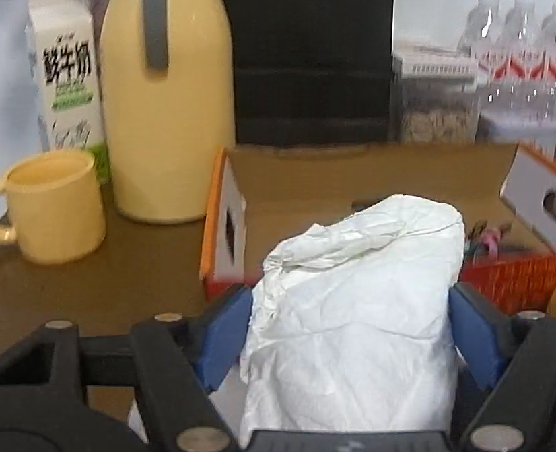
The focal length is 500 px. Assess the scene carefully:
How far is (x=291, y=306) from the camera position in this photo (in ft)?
0.48

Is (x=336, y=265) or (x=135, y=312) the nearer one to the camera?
(x=336, y=265)

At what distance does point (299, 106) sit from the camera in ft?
1.98

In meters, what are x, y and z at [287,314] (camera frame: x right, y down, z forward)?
(0.002, 0.026, 0.145)

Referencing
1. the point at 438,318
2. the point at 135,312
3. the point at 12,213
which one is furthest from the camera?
the point at 12,213

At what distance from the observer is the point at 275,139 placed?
24.42 inches

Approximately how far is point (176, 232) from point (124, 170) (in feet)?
0.27

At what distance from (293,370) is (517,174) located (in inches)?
18.05

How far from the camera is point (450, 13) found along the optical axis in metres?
0.65

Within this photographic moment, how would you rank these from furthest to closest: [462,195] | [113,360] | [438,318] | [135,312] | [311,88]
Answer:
[311,88] → [462,195] → [135,312] → [438,318] → [113,360]

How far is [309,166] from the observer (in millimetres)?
502

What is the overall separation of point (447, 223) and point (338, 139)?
462mm

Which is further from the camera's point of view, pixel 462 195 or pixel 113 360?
pixel 462 195

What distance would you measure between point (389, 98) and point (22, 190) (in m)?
0.43

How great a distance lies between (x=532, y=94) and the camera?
0.65 meters

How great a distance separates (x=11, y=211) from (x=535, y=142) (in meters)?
0.62

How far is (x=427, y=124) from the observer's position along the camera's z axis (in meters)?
0.60

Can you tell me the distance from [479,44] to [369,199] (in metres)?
0.32

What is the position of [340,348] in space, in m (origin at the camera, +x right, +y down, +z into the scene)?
(0.016, 0.033, 0.130)

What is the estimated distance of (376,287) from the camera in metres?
0.14

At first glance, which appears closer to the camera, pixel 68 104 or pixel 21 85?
pixel 68 104

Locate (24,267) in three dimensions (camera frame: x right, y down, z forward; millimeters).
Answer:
(-242, 44, 434)

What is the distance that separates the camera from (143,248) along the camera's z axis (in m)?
0.47
